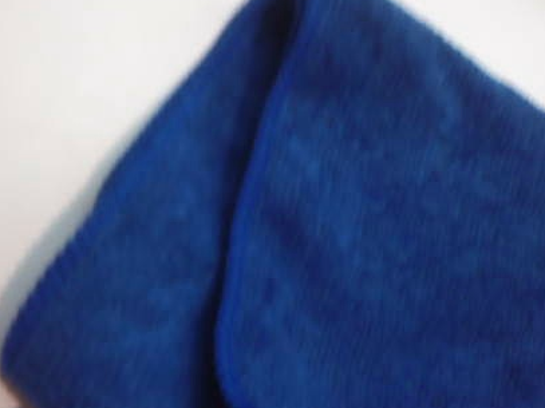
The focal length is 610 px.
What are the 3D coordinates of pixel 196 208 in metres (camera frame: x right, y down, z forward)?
(-0.017, 0.001, 0.138)

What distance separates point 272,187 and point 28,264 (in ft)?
0.191

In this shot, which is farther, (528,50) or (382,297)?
(528,50)

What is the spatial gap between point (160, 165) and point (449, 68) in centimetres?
9.0

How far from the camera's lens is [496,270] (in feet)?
0.567

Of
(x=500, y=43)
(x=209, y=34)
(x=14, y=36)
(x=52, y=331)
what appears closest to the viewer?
(x=52, y=331)

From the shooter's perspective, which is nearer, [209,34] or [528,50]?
[209,34]

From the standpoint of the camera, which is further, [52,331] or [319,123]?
[319,123]

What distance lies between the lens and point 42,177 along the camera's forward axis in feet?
0.470

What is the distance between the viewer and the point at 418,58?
170 millimetres

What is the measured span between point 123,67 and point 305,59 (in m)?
0.046

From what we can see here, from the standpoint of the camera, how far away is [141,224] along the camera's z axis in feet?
0.433

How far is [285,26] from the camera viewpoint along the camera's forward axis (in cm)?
16.0

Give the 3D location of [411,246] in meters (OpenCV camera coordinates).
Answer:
(0.038, 0.012, 0.164)

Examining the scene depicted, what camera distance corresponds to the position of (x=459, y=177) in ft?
0.574

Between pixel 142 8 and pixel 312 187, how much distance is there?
0.215 feet

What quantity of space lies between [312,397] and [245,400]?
19 millimetres

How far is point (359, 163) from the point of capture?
16.3 cm

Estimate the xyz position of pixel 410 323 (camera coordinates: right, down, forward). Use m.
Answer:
(0.036, 0.031, 0.158)

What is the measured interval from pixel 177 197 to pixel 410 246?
6.6 cm

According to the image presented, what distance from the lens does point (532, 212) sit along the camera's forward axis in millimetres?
182

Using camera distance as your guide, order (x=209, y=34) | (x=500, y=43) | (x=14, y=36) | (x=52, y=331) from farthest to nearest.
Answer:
(x=500, y=43) → (x=209, y=34) → (x=14, y=36) → (x=52, y=331)

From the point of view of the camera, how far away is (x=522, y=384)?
0.546 feet
